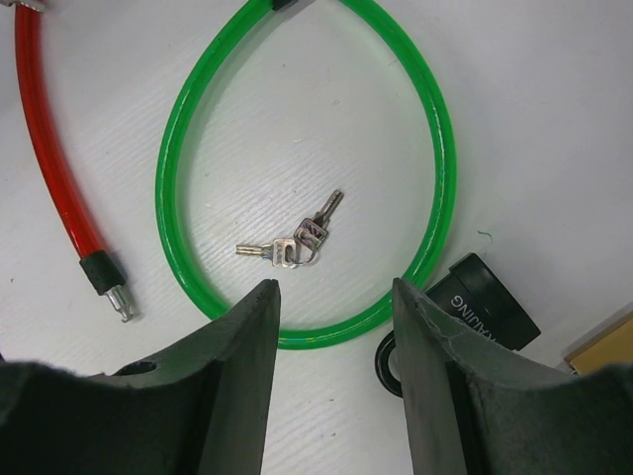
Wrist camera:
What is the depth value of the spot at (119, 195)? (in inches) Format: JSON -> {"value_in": 12}
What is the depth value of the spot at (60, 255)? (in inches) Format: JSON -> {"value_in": 12}
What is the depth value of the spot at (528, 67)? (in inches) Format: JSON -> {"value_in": 10}
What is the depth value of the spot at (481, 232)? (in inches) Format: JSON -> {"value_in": 10}
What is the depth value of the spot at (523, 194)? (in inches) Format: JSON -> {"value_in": 10}
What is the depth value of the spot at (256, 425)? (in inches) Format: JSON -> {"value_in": 4}
